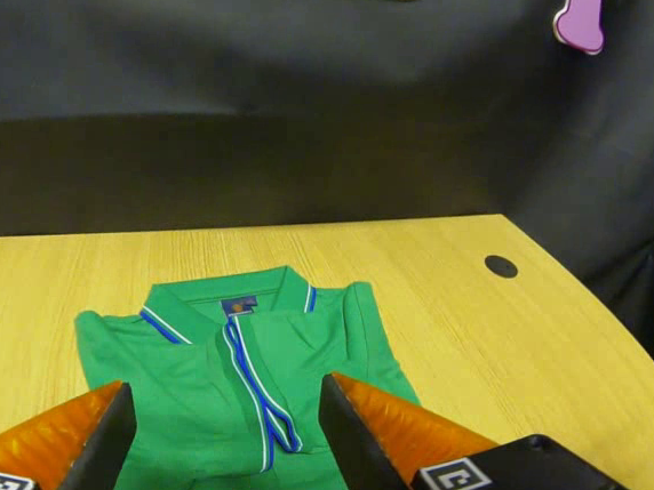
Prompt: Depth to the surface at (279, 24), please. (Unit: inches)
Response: Approximately 9.5in.

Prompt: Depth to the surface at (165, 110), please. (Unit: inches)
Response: Approximately 10.1in.

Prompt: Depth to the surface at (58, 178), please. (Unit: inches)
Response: Approximately 10.3in.

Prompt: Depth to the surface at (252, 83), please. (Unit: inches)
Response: Approximately 10.5in.

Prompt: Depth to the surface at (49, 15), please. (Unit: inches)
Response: Approximately 6.8in.

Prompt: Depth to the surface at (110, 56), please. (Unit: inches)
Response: Approximately 8.5in.

